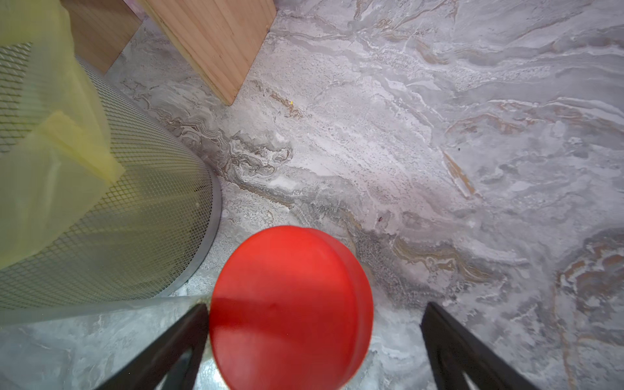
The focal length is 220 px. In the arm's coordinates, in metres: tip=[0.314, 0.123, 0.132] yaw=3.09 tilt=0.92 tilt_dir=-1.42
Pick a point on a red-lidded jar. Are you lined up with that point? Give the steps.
Red-lidded jar: at (283, 269)
Where the gripper would land, going straight down: (313, 316)
Gap right in the picture ≈ -0.010 m
Gap up in the picture ≈ 0.017 m
Picture right, in the arm's axes = (cos(yaw), sin(yaw)) = (cos(3.09), sin(3.09)) = (-0.999, 0.052)
Picture up, in the arm's axes = (-sin(yaw), cos(yaw)) = (-0.052, -0.999)
Move = gap right * picture right + gap up * picture up = -0.010 * (-0.999, 0.052) + 0.017 * (-0.052, -0.999) = (0.009, -0.018) m
Target = tip + move = (0.314, 0.123) + (0.009, -0.018) = (0.323, 0.105) m
Distance to move = sqrt(0.009^2 + (-0.018)^2) = 0.02012 m
Lined up (within 0.02 m)? 0.02012 >= 0.02, so no
